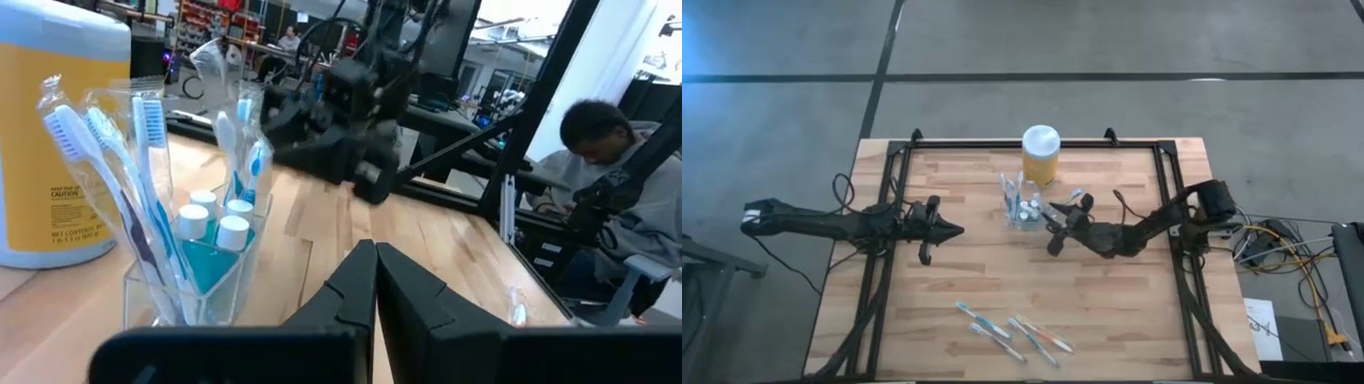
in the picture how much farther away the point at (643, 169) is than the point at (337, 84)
Approximately 363 millimetres
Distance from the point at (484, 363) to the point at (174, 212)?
Approximately 462 millimetres
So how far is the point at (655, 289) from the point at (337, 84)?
Approximately 1451 millimetres
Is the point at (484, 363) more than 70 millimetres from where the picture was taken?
No
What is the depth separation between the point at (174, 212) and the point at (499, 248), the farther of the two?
Approximately 190 millimetres
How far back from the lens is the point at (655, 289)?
Approximately 1191 millimetres
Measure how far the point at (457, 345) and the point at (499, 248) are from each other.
Approximately 645 millimetres
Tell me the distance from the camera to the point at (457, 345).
Approximately 48 millimetres
